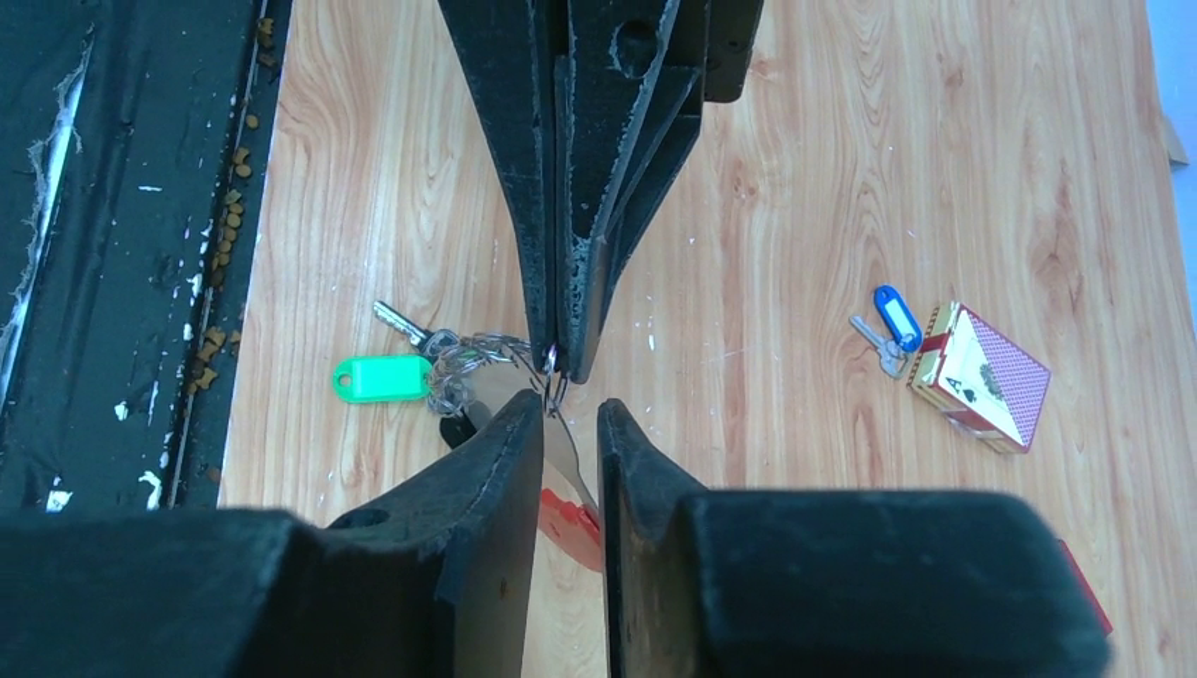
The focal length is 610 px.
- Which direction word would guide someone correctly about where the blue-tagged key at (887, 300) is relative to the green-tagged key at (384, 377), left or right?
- Right.
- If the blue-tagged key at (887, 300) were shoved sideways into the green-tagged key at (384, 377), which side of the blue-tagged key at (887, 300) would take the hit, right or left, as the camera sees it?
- Left.
